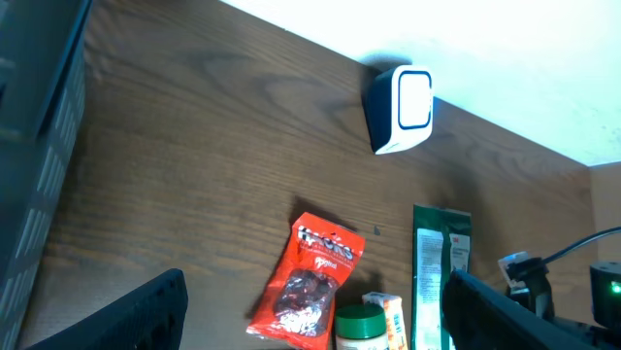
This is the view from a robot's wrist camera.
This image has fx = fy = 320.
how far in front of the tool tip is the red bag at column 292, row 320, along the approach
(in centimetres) Something like 18.6 cm.
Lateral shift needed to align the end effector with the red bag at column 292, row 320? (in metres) Around 0.024 m to the left.
